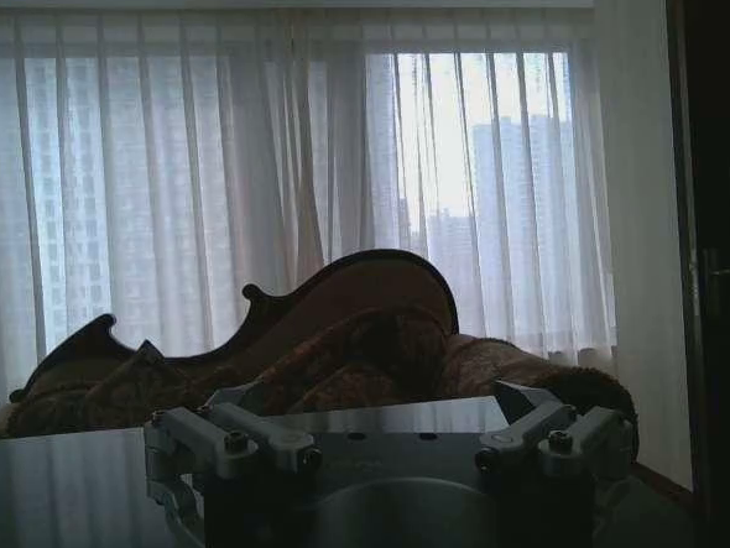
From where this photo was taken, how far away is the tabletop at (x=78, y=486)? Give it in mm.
453
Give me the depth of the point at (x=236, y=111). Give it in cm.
242.3
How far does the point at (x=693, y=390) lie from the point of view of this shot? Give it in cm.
172.4
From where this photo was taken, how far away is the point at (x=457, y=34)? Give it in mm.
2581
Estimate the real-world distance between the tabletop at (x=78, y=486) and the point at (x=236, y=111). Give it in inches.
88.6
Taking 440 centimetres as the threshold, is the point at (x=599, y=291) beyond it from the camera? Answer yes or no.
no
